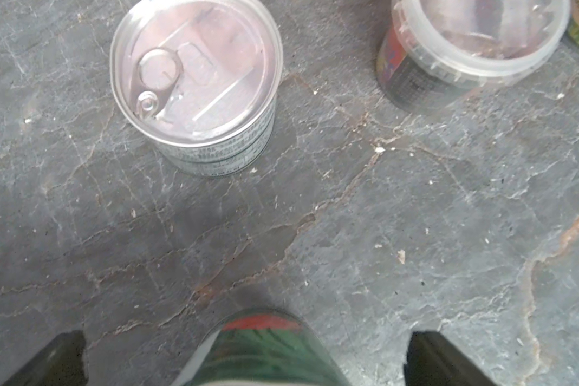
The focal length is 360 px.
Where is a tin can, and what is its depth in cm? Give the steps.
Pixel: (198, 48)
Edges: (110, 62), (277, 88)
Size in the image = sqrt((277 - 110)^2 + (88 - 62)^2) = 169 px
Real size ≈ 7.3 cm
Depth = focal length * real size / size in the image = 360 * 7.3 / 169 = 15.6 cm
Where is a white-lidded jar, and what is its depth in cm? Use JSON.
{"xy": [480, 1], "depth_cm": 16.1}
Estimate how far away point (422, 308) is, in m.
0.185
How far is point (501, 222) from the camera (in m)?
0.194
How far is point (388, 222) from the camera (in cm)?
19.7
